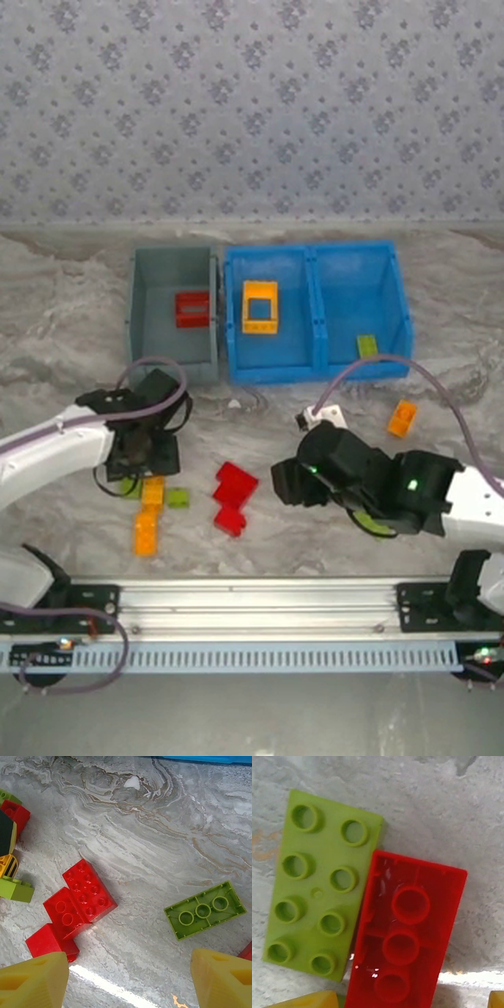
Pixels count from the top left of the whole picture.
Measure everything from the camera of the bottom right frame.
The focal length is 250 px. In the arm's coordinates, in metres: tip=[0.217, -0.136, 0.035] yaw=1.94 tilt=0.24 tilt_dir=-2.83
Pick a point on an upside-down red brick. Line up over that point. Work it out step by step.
Upside-down red brick: at (405, 938)
Where the gripper would land: (412, 1000)
Error right in the image ≈ -0.003 m
Error up in the image ≈ 0.024 m
Image right, in the arm's axes = (cos(yaw), sin(yaw)) = (cos(1.94), sin(1.94)) = (-0.361, 0.933)
Image up, in the arm's axes = (-sin(yaw), cos(yaw)) = (-0.933, -0.361)
Move = error right × image right + error up × image up = -0.003 × (-0.361, 0.933) + 0.024 × (-0.933, -0.361) = (-0.021, -0.011) m
Goal = tip + move = (0.217, -0.136) + (-0.021, -0.011) = (0.196, -0.147) m
Length of the move = √((-0.021)² + (-0.011)²) = 0.024 m
Lined up before moving (within 0.02 m)? 0.024 ≥ 0.02, so no
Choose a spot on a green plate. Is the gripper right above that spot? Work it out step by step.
Green plate: at (318, 884)
Where the gripper would land: (412, 1000)
Error right in the image ≈ -0.032 m
Error up in the image ≈ 0.044 m
Image right, in the arm's axes = (cos(yaw), sin(yaw)) = (cos(1.94), sin(1.94)) = (-0.361, 0.933)
Image up, in the arm's axes = (-sin(yaw), cos(yaw)) = (-0.933, -0.361)
Move = error right × image right + error up × image up = -0.032 × (-0.361, 0.933) + 0.044 × (-0.933, -0.361) = (-0.029, -0.046) m
Goal = tip + move = (0.217, -0.136) + (-0.029, -0.046) = (0.188, -0.182) m
Length of the move = √((-0.029)² + (-0.046)²) = 0.054 m
Lined up (within 0.02 m)? 0.054 ≥ 0.02, so no
